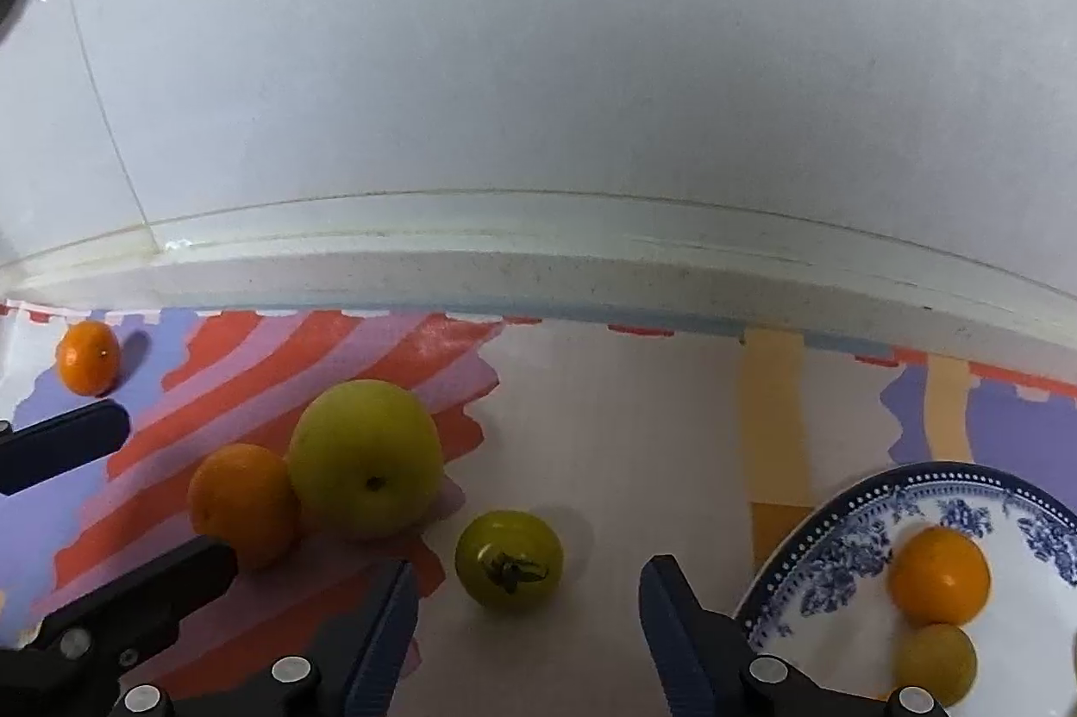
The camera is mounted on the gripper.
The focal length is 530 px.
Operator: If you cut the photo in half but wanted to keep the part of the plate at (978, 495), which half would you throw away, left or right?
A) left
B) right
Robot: A
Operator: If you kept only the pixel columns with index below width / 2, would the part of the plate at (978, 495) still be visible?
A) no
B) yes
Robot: A
